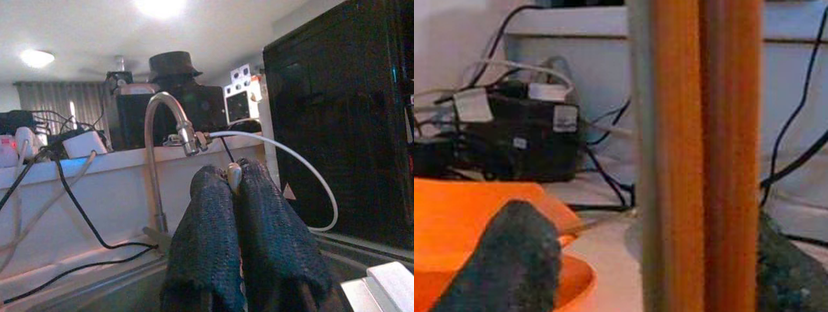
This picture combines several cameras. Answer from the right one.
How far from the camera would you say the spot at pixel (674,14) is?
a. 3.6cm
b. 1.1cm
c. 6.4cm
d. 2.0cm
c
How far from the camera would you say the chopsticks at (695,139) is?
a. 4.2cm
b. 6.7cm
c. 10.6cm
b
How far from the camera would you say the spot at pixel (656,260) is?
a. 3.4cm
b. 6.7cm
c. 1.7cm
b
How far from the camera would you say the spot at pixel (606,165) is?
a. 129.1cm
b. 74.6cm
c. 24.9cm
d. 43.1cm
b
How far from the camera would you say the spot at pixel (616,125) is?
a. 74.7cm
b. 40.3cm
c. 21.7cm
a
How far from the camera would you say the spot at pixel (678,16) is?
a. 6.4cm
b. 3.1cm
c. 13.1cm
a
